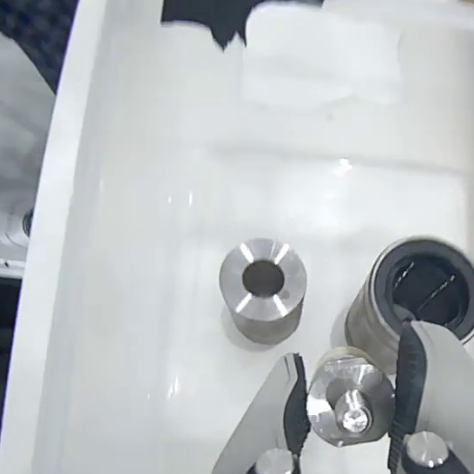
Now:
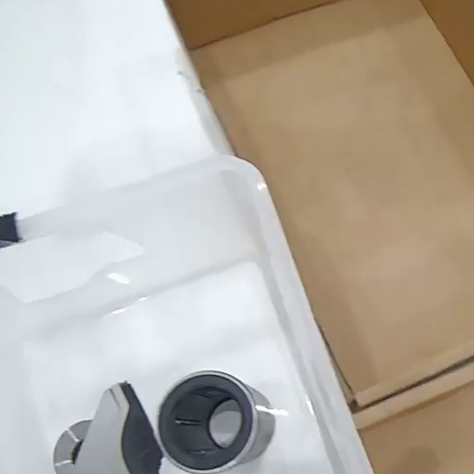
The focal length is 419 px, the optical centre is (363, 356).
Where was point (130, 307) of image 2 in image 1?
[322, 166]
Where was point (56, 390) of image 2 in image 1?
[211, 214]
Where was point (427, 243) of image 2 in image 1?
out of view
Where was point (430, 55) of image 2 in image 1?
out of view
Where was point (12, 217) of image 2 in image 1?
out of view
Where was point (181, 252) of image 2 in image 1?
[419, 128]
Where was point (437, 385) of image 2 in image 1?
out of view
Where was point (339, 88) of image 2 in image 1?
out of view
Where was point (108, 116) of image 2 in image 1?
out of view
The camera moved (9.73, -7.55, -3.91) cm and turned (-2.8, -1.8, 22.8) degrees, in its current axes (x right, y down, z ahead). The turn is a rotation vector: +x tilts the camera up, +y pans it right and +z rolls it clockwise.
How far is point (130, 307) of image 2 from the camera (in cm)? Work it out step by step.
Match in image 1: (322, 166)
Lens distortion: small
Without the rotation = (322, 166) rotated by (2.8, 1.8, -22.8) degrees = (259, 171)
Parallax in y = 171 - 307 = -136 px
Pixels from centre = 171 - 356 = -185 px
Depth = (focal length * move down - pixels from centre * move ahead) / parallax = (419 * (-7.55) - (-185) * (-3.91)) / (-136) = (-3163.45 - 723.35) / (-136) = -3886.8 / (-136) = 28.6 cm
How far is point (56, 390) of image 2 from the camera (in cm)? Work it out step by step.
Match in image 1: (211, 214)
Lens distortion: small
Without the rotation = (211, 214) rotated by (2.8, 1.8, -22.8) degrees = (176, 261)
Parallax in y = 261 - 390 = -129 px
Pixels from centre = 261 - 356 = -95 px
Depth = (focal length * move down - pixels from centre * move ahead) / parallax = (419 * (-7.55) - (-95) * (-3.91)) / (-129) = (-3163.45 - 371.45) / (-129) = -3534.9 / (-129) = 27.4 cm
